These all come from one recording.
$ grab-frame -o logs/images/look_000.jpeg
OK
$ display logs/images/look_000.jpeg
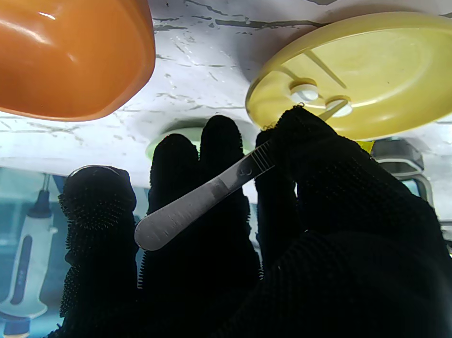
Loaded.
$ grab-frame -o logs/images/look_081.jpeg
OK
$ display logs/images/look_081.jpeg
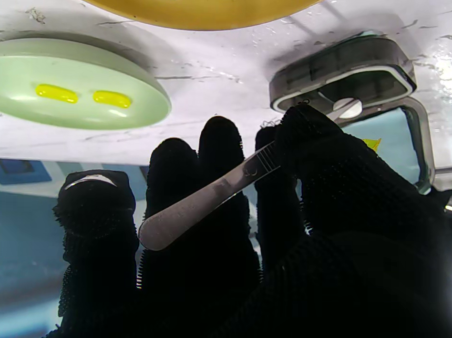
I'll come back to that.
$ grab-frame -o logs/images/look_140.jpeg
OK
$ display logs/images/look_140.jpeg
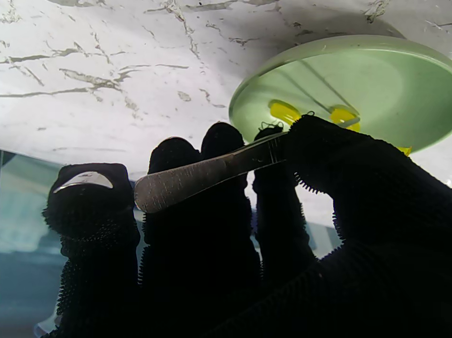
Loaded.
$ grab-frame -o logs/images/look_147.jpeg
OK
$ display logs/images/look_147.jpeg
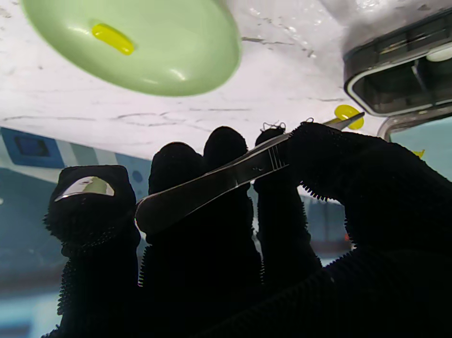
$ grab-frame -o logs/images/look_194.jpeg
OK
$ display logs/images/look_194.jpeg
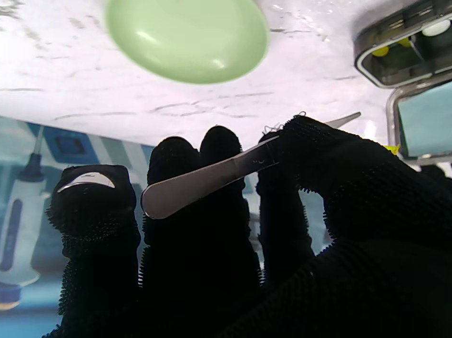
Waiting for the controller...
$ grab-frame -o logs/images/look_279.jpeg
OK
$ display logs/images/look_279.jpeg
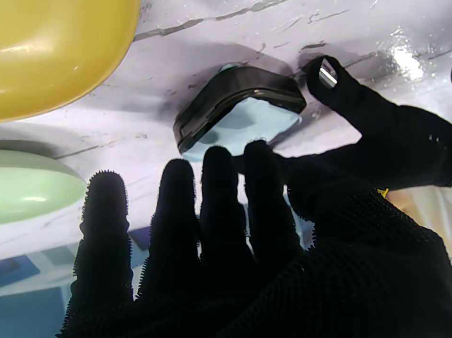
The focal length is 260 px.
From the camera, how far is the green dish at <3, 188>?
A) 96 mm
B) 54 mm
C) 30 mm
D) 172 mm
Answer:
D
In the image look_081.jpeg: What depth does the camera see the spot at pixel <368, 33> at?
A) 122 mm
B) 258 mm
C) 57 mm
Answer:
A
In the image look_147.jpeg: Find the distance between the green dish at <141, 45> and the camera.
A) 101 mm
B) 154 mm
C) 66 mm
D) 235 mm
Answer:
B
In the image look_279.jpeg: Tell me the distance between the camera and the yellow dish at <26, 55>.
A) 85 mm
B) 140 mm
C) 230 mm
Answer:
A
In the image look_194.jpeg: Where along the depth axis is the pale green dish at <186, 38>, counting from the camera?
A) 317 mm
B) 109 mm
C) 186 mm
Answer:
C
